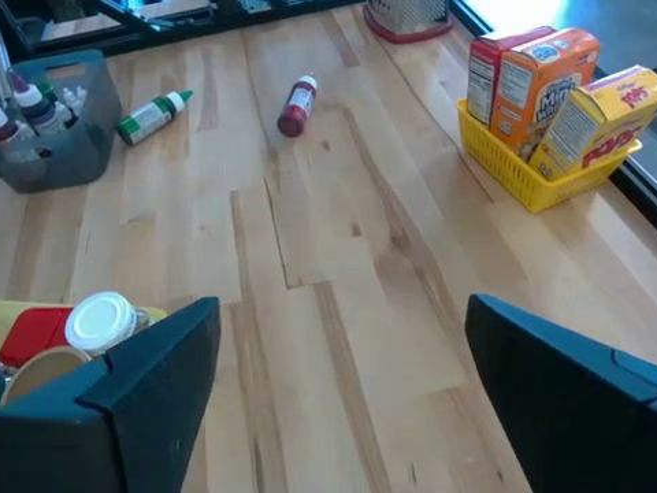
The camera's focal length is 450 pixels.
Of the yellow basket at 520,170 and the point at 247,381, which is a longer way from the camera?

Looks like the yellow basket at 520,170.

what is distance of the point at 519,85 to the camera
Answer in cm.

The camera is 40.6 cm from the point at 519,85.

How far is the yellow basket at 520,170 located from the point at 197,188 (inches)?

Somewhere around 14.0 in.

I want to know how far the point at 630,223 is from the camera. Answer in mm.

It's about 442 mm away.

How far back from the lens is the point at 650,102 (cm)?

36.3 cm from the camera.

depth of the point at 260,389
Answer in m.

0.371 m from the camera.

